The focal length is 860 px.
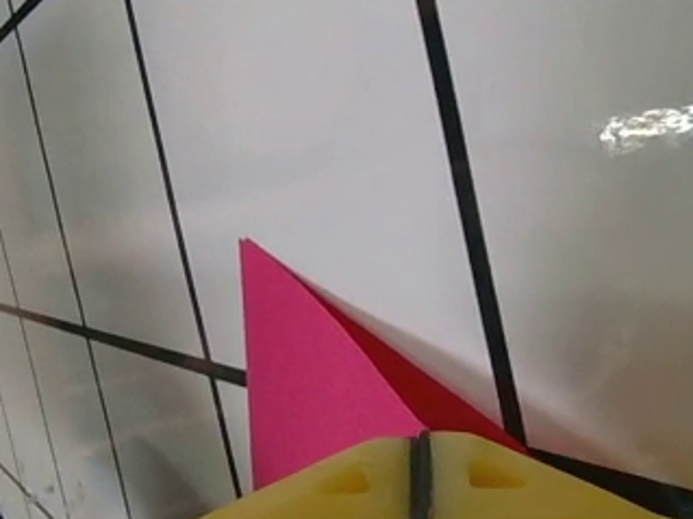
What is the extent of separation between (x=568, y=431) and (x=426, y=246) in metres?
0.030

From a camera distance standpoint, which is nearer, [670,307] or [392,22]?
[670,307]

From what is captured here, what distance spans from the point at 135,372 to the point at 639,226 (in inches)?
7.28

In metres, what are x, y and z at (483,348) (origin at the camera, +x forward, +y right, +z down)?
(0.112, 0.018, 0.011)

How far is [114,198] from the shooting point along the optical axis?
0.225 metres

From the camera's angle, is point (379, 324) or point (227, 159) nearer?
point (379, 324)

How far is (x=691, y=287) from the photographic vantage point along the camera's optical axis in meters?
0.082

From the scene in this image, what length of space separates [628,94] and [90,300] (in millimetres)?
217

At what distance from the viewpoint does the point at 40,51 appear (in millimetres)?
250

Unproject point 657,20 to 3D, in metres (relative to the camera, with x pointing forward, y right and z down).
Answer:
(0.076, 0.029, -0.022)

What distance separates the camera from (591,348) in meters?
0.095

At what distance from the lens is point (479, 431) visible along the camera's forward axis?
113 millimetres

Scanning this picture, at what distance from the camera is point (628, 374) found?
0.300 ft

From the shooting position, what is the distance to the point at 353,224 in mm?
130

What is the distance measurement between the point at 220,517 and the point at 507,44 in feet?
0.186

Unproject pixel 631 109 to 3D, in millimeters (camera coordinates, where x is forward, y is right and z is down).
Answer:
(82, 28, -15)

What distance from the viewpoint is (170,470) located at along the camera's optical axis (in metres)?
0.241

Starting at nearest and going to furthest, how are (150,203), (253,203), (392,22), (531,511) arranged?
1. (531,511)
2. (392,22)
3. (253,203)
4. (150,203)

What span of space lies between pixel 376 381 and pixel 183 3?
3.22 inches

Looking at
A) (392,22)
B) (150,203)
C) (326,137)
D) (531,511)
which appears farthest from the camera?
(150,203)

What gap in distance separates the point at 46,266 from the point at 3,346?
0.434ft

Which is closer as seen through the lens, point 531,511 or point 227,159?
point 531,511

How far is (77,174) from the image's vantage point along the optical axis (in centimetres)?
24.8
